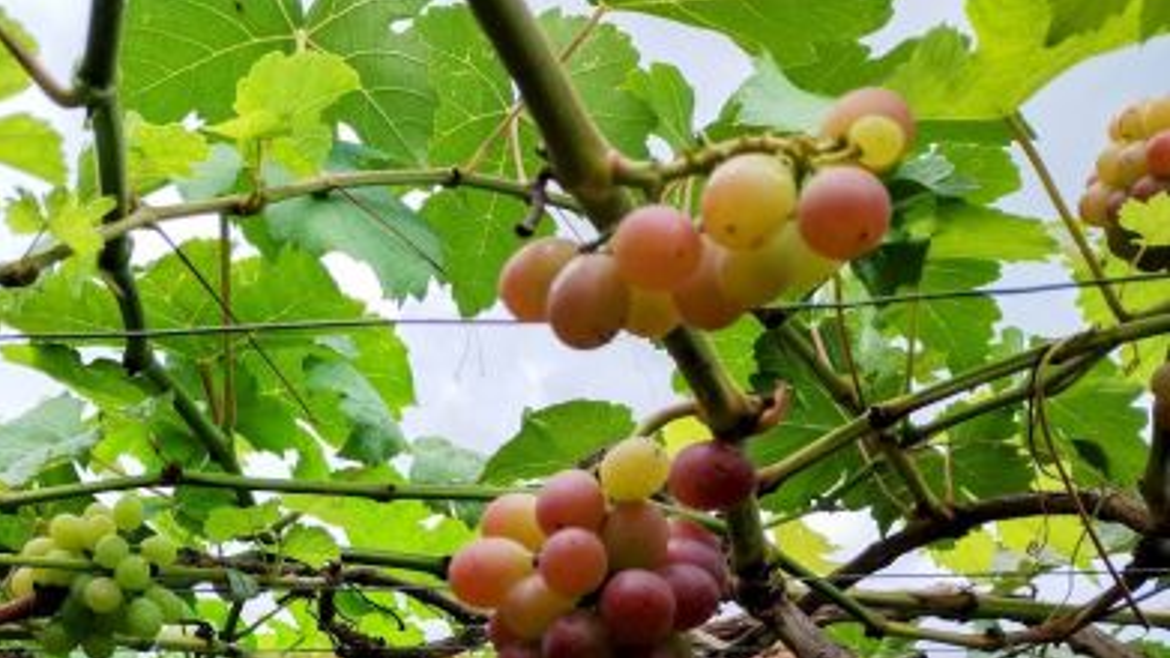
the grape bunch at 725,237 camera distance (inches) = 26
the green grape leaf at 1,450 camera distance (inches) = 52
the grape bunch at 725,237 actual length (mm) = 125
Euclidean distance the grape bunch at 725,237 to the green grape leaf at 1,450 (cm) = 72
